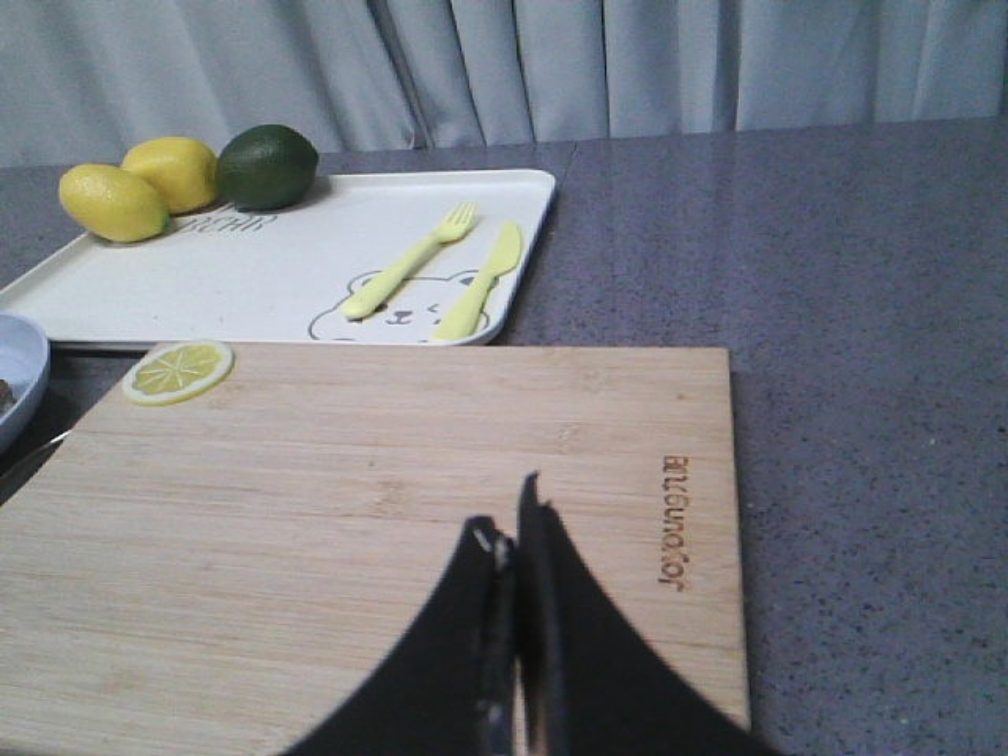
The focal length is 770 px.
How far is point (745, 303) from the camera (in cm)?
45.8
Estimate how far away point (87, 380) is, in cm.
47.2
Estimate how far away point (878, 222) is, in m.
0.522
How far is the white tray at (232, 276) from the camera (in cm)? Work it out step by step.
Real size ≈ 37.3 cm
Edge pixels: (41, 263), (527, 256)
Size in pixels = √((527 − 41)² + (263 − 256)²) = 486 px
Distance = focal length × real size ÷ size in pixels = 770 × 37.3 ÷ 486 = 59.1 cm
